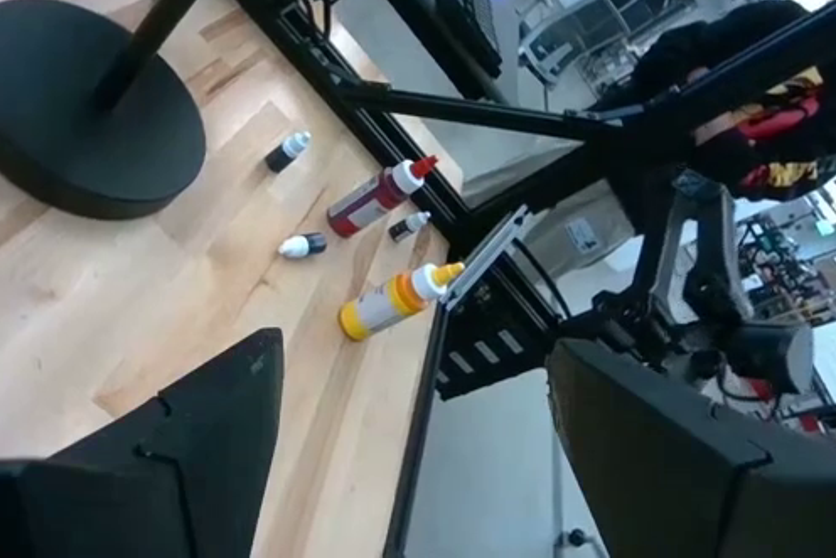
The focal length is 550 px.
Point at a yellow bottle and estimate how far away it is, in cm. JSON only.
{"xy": [403, 297], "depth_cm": 43.3}
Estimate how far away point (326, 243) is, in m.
0.474
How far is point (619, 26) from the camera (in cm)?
407.1
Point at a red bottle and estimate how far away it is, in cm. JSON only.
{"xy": [388, 189], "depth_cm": 48.4}
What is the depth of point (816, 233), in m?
3.584
